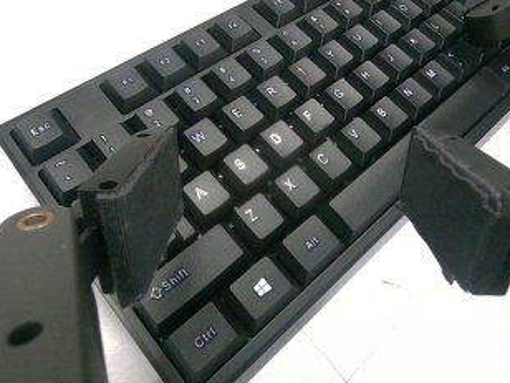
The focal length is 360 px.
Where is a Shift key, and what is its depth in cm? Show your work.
Position in the image: (186, 281)
Edges: (143, 319), (234, 241)
Size in pixels = sqrt((234 - 143)^2 + (319 - 241)^2) = 120 px
Actual size: about 3.8 cm
Distance = focal length * actual size / size in pixels = 360 * 3.8 / 120 = 11.4 cm
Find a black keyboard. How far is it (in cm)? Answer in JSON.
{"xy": [293, 88], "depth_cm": 16.2}
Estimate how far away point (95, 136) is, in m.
0.14
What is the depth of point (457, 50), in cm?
18.1
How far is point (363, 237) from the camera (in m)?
0.14
